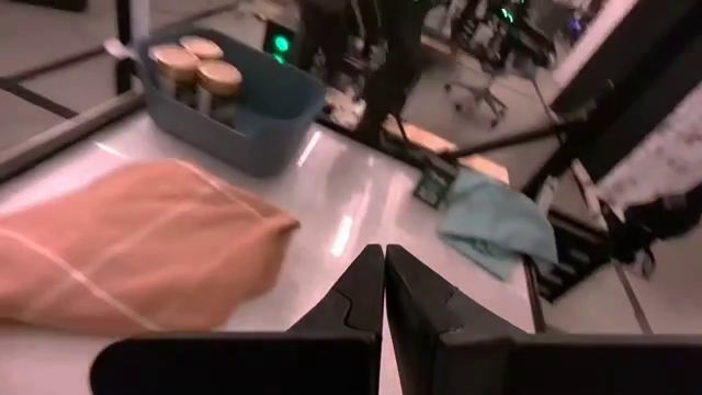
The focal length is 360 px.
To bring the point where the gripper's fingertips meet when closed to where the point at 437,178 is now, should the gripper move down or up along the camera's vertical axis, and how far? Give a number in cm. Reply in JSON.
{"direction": "up", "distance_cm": 6.1}

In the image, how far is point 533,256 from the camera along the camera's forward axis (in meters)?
0.665

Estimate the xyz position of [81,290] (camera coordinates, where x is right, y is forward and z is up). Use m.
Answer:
(-0.250, 0.323, -0.082)

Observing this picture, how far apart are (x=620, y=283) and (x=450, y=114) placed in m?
1.812

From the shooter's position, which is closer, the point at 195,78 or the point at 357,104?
the point at 195,78

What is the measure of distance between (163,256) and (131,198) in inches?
3.48

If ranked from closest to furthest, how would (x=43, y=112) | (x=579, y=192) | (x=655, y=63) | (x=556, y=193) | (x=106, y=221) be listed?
1. (x=106, y=221)
2. (x=655, y=63)
3. (x=556, y=193)
4. (x=43, y=112)
5. (x=579, y=192)

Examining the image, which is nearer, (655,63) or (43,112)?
(655,63)

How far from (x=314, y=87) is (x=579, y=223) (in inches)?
24.18

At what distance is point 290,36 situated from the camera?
2146 millimetres

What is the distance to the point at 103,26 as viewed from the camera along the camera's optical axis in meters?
2.540

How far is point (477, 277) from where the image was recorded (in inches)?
23.25

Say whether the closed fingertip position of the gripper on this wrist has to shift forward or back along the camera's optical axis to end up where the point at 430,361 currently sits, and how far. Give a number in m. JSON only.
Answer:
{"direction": "back", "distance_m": 0.047}

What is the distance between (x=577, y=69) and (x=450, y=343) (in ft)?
14.454

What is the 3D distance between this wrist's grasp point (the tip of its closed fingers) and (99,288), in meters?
0.339

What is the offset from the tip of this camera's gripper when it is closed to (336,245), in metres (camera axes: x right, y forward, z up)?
(-0.036, 0.426, -0.047)

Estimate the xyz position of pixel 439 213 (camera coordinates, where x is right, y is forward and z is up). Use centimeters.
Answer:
(16.4, 68.3, -2.4)

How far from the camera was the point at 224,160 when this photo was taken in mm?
562

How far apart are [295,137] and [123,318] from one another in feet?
1.059

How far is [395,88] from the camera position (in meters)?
0.656

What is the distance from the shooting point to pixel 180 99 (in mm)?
557

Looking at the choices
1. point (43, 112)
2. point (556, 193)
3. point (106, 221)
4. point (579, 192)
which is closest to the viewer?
point (106, 221)

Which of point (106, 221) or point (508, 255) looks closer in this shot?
point (106, 221)

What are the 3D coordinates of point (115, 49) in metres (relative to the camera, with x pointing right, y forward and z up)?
(-1.593, 2.350, 1.010)

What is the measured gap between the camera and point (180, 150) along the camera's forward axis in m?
0.557

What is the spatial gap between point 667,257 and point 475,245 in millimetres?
3036

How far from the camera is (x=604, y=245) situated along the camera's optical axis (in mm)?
733
